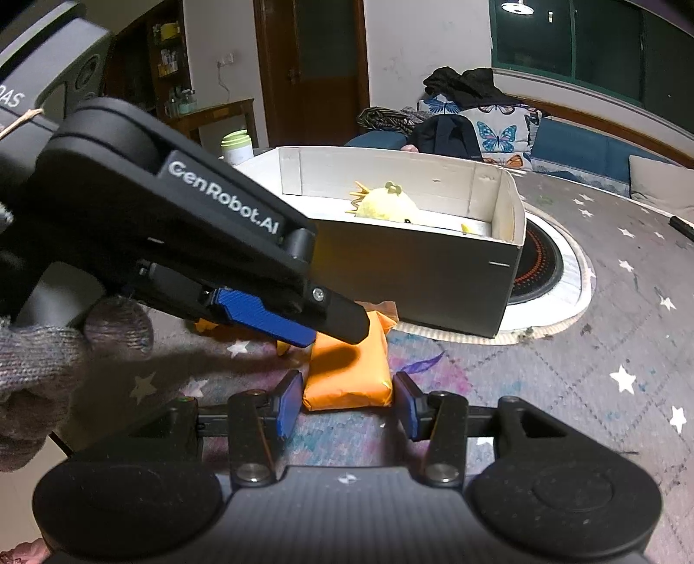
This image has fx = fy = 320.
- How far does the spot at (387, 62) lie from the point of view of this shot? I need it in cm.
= 162.4
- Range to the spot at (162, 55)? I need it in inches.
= 84.9
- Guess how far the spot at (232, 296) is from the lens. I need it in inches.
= 6.0
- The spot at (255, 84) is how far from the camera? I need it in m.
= 2.035
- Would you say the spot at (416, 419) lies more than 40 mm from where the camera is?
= Yep
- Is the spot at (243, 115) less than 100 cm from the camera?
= Nope
